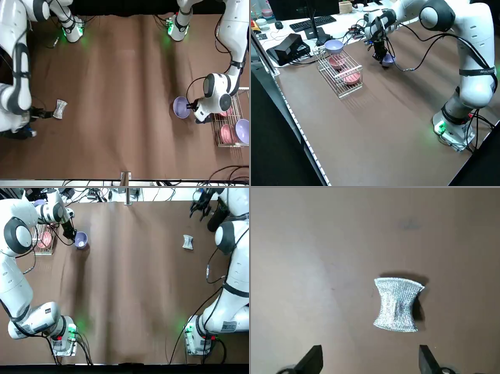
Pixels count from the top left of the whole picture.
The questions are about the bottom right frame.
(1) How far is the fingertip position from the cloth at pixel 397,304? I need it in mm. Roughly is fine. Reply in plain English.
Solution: Measured at the fingertips, my distance to the cloth at pixel 397,304 is 187 mm.
